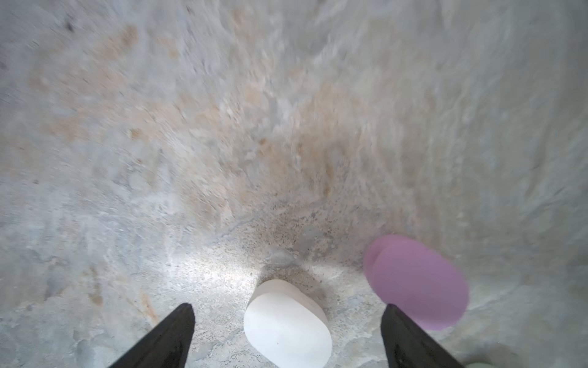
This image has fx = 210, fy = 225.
In the pointing direction, the distance still to close between the jaws and the white case near (287, 328) is 0.9 inches.
As shown by the wrist cam, the gripper reaches the white case near (287, 328) in aim by moving down.
